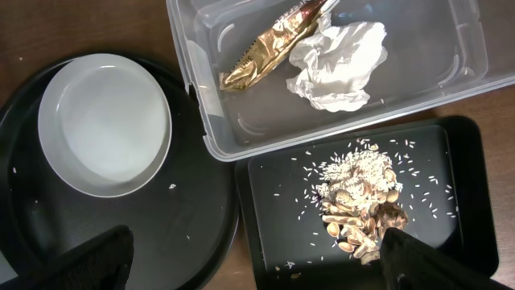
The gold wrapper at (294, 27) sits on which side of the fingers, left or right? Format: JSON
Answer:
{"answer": "right"}
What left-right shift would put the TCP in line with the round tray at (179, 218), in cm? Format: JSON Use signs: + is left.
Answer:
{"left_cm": 10.4}
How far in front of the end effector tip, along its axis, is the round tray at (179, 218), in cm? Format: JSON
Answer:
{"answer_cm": 20.7}
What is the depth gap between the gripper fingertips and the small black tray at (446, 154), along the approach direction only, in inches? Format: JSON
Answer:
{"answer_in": 8.4}
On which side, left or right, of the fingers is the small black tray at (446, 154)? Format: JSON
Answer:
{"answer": "right"}
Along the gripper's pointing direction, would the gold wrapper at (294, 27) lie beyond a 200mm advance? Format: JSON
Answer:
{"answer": true}
